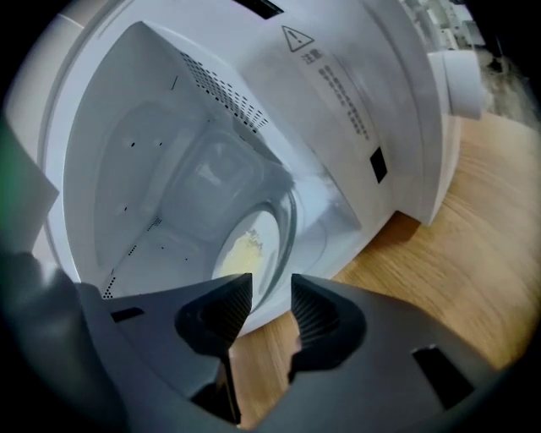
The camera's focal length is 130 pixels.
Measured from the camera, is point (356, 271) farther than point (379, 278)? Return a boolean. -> True
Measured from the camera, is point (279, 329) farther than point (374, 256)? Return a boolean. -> True
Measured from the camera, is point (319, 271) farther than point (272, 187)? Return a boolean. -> False
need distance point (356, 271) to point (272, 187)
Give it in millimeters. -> 183 millimetres.
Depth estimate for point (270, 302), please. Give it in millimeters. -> 111 millimetres.
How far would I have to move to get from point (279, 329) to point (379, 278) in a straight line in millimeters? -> 135 millimetres.
